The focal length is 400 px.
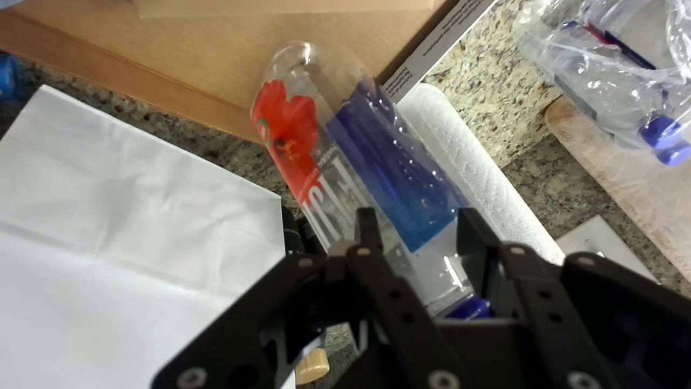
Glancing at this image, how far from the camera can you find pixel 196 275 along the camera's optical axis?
0.986 ft

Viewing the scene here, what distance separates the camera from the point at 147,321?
0.830ft

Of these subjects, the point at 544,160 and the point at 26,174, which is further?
the point at 544,160

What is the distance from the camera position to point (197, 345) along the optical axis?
86 millimetres

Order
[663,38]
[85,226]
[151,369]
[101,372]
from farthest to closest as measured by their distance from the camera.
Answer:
[663,38] > [85,226] > [151,369] > [101,372]

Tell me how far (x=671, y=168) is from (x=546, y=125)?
0.537 feet

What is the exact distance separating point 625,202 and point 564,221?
0.326ft

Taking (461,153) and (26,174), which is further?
(461,153)

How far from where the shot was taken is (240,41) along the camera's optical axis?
362 millimetres

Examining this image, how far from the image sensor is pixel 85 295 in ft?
0.775

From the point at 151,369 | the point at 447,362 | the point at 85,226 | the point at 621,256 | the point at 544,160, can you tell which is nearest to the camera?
the point at 447,362

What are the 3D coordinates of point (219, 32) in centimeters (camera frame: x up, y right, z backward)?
(14.4, -11.4, -35.0)

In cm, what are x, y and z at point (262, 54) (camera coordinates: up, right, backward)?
(13.5, -8.3, -38.0)

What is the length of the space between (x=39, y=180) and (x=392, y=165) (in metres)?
0.236

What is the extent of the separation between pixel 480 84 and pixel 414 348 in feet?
1.624

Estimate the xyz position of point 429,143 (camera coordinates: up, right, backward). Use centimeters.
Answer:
(5.4, 8.5, -41.3)

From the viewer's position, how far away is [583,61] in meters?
0.405

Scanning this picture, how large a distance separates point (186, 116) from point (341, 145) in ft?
0.772

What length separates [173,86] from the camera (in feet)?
1.196

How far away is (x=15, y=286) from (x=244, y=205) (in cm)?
19.4

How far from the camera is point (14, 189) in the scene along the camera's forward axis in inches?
9.60

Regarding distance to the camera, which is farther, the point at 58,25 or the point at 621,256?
the point at 621,256

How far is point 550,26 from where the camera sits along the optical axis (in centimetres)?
47.3
